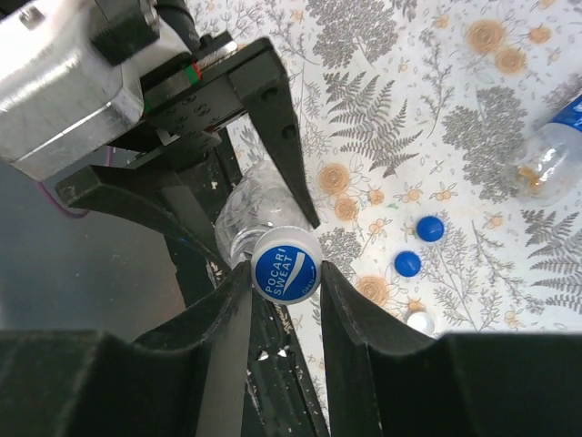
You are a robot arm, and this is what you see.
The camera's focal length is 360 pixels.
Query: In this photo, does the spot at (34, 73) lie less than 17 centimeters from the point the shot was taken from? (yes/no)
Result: Yes
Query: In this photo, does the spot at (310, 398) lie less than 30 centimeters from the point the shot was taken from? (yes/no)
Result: No
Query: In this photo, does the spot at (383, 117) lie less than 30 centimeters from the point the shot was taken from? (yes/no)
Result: No
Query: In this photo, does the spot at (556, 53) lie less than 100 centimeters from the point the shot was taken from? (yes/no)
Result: Yes
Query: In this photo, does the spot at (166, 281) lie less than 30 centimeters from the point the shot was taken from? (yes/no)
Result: No
